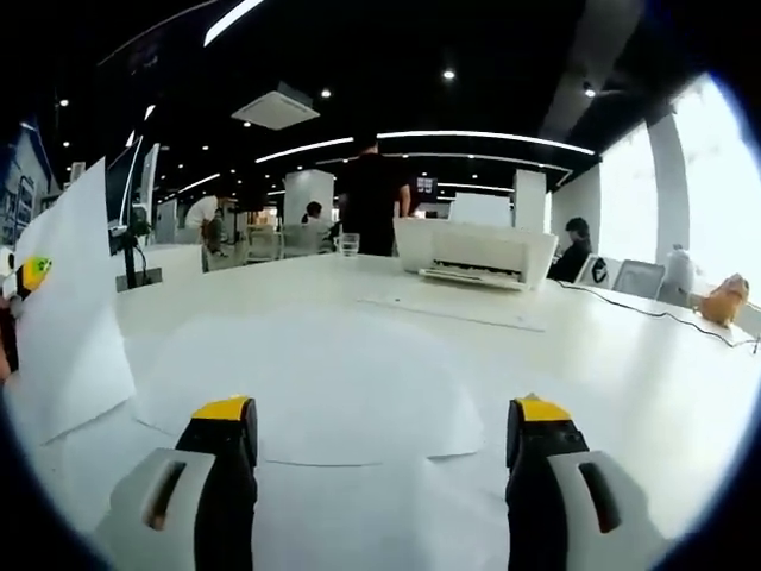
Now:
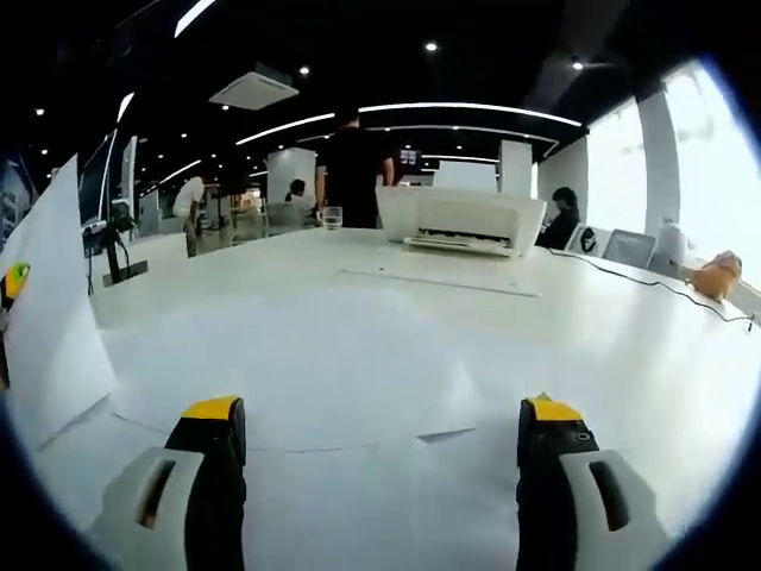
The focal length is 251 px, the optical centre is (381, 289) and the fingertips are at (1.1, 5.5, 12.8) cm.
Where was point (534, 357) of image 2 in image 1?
[537, 388]
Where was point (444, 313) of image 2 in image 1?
[455, 345]
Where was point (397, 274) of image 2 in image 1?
[412, 305]
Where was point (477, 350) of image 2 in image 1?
[483, 381]
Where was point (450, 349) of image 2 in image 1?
[458, 379]
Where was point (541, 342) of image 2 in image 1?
[545, 374]
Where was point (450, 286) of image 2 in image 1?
[461, 319]
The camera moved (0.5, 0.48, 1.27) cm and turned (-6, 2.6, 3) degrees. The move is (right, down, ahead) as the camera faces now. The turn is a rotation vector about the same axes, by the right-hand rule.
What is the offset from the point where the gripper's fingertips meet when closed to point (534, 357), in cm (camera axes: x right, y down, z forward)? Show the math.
Same point in image 1: (537, 388)
Lens distortion: too large to triangulate
Estimated depth ≈ 15.8 cm
Right of the camera ≈ 11.5 cm
Down from the camera ≈ 5.1 cm
Offset = (right, down, depth) − fingertips = (11.5, 5.1, 15.8) − (1.1, 5.5, 12.8) = (10.4, -0.4, 3.0) cm
If I closed now, would that point be between the fingertips? no
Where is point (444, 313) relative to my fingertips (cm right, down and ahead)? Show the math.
Same point in image 1: (455, 345)
Lens distortion: small
With the camera's turn undone = (455, 345) rotated by (6, -2.6, -3) degrees = (444, 314)
Shift in y = 314 − 313 = 1 px, too small to triangulate
Estimated depth ≈ 23.6 cm
Right of the camera ≈ 6.1 cm
Down from the camera ≈ 2.3 cm
Offset = (right, down, depth) − fingertips = (6.1, 2.3, 23.6) − (1.1, 5.5, 12.8) = (5.0, -3.2, 10.8) cm
If I closed now, would that point be between the fingertips? no
